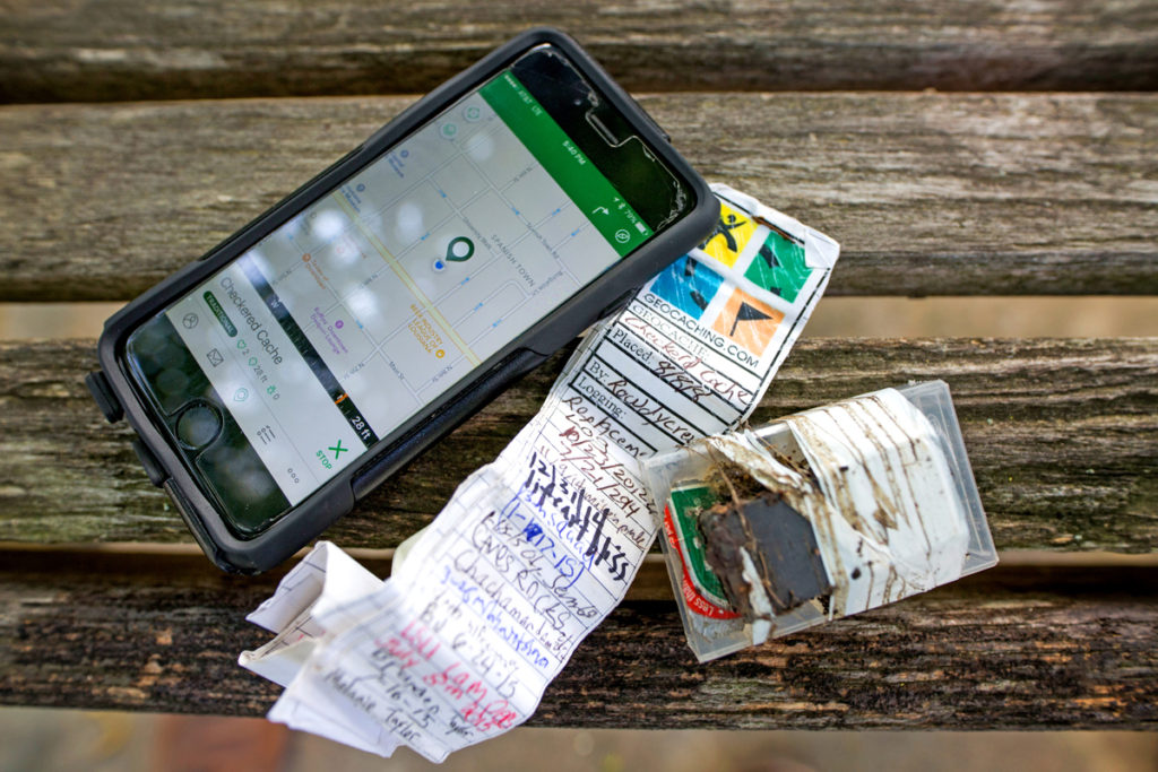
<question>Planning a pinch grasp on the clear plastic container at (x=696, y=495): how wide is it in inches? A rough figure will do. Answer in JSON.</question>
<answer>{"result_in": 2}</answer>
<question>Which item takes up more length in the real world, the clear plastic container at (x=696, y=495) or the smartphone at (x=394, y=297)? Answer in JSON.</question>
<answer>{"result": "smartphone"}</answer>
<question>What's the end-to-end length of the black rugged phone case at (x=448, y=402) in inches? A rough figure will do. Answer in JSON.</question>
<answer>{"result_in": 5}</answer>
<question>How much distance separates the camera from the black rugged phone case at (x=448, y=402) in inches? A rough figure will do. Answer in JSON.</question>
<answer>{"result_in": 7}</answer>
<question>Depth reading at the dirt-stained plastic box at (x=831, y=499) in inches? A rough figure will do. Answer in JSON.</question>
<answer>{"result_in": 6}</answer>
